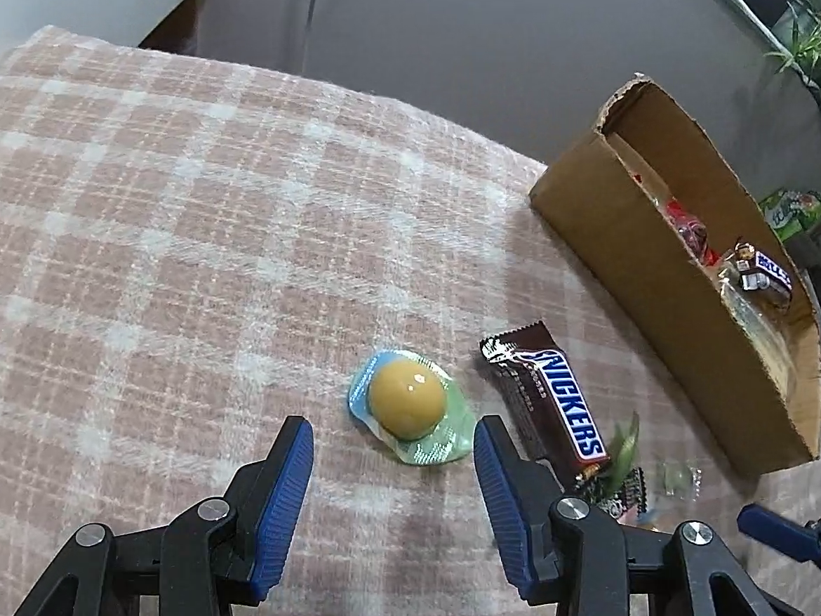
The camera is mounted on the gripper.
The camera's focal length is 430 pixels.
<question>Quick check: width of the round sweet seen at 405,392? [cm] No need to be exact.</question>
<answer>Roughly 3 centimetres.</answer>
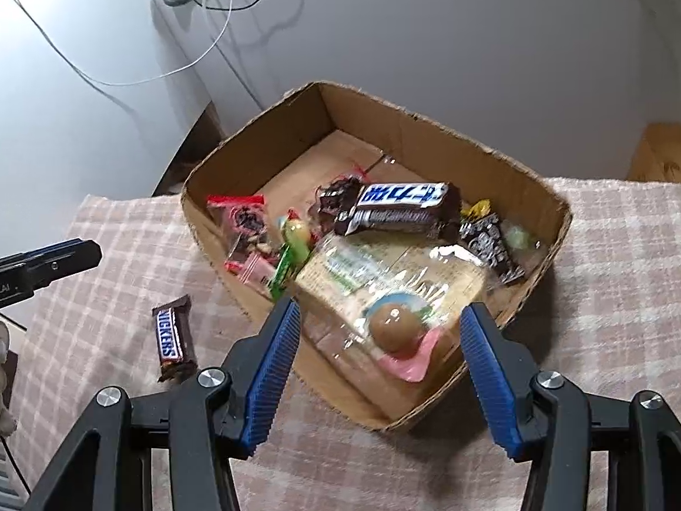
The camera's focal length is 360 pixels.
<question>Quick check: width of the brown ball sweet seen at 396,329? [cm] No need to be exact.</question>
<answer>Roughly 3 centimetres.</answer>
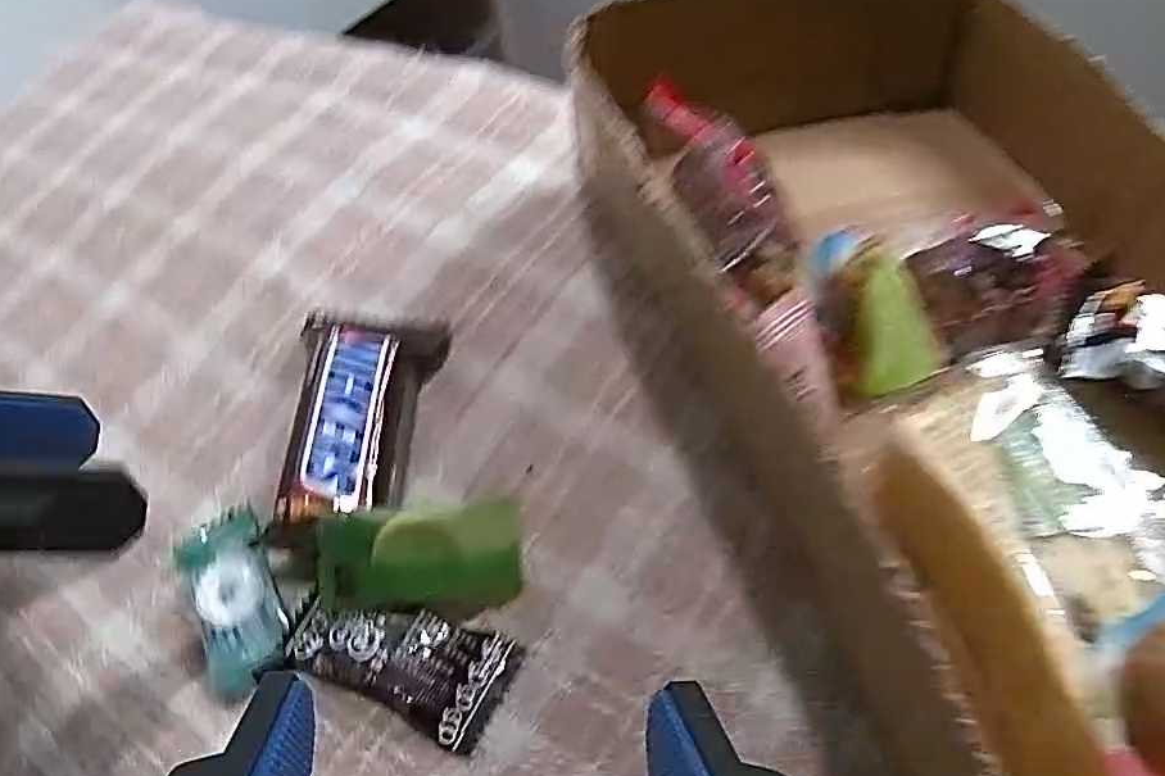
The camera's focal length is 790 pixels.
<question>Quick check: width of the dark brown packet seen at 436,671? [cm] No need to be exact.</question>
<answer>Roughly 2 centimetres.</answer>
